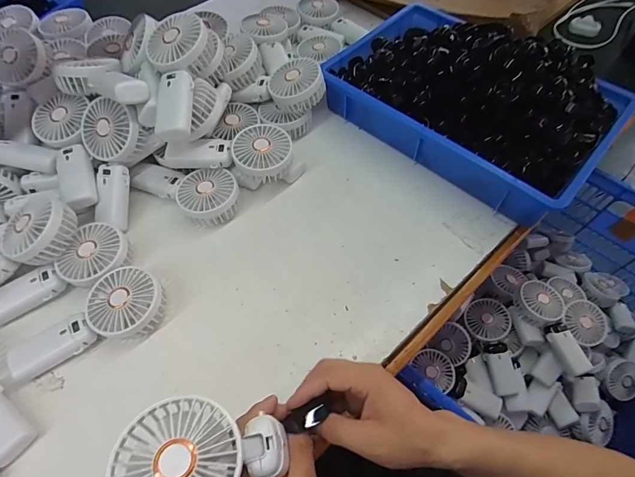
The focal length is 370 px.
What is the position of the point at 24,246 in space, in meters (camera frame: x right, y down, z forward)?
(-0.357, 0.010, 0.470)

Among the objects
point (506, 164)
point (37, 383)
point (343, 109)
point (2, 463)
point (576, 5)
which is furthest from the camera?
point (576, 5)

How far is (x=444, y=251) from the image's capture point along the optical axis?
52.3cm

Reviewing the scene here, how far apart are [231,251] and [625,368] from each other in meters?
0.892

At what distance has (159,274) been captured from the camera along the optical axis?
52.0 centimetres

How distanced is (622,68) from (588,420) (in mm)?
727

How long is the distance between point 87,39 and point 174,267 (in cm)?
49.7

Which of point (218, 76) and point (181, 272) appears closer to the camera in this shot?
point (181, 272)

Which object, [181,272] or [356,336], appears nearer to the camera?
[356,336]

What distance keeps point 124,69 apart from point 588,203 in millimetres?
1021

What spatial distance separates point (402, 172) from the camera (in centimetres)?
59.5

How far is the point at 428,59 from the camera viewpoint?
0.611 meters

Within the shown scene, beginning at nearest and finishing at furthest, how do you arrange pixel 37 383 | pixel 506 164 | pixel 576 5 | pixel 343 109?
1. pixel 37 383
2. pixel 506 164
3. pixel 343 109
4. pixel 576 5

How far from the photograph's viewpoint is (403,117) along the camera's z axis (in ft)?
1.848

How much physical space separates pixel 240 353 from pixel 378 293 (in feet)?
0.634

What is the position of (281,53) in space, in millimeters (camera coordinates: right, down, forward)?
(-64, -334, 685)

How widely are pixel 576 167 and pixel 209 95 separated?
0.523 m

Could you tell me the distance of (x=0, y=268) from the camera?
488 millimetres

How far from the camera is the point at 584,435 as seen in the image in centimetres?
71.5

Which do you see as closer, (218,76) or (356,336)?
(356,336)

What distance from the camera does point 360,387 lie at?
1.037 feet

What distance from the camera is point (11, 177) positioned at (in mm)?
556

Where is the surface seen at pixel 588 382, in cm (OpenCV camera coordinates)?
(55.9, 29.6, 74.4)
